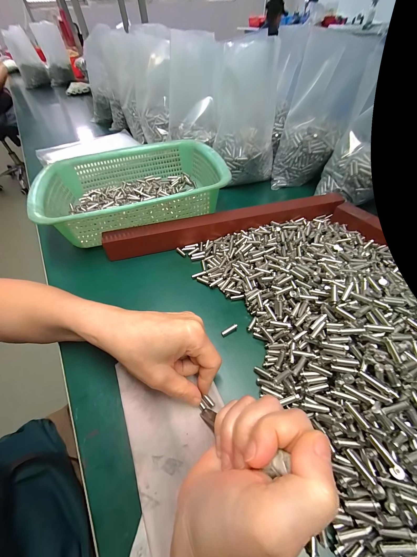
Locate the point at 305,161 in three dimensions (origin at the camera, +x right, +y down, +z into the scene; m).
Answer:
(0.189, -0.227, 0.409)

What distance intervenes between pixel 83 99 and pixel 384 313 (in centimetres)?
150.2

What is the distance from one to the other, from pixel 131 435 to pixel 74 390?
0.076 m

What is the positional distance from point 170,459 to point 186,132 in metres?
0.560

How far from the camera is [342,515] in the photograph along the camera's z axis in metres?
0.148

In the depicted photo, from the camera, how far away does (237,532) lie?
0.089 meters

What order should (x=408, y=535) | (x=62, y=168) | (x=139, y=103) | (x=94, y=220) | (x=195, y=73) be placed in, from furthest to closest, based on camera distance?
1. (x=139, y=103)
2. (x=195, y=73)
3. (x=62, y=168)
4. (x=94, y=220)
5. (x=408, y=535)

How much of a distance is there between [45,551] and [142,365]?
0.231 metres

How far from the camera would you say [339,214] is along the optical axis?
1.144ft

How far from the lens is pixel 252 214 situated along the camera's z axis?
33.9 cm

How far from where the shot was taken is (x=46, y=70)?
1.135 meters

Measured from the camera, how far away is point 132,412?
19.8 centimetres

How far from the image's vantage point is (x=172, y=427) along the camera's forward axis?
0.620 ft

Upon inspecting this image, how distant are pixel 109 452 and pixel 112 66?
2.968 feet

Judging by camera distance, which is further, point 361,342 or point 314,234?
point 314,234

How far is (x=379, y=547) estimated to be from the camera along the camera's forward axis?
13.4cm

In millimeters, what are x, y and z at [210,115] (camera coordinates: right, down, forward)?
(4, -367, 473)

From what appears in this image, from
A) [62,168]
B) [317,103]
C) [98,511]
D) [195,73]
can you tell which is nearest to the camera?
[98,511]

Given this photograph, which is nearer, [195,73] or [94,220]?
[94,220]

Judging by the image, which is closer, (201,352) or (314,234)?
(201,352)

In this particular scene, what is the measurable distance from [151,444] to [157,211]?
11.07 inches

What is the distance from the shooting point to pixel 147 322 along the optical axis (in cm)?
18.1

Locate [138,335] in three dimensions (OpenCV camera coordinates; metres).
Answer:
(-0.058, 0.047, 0.173)
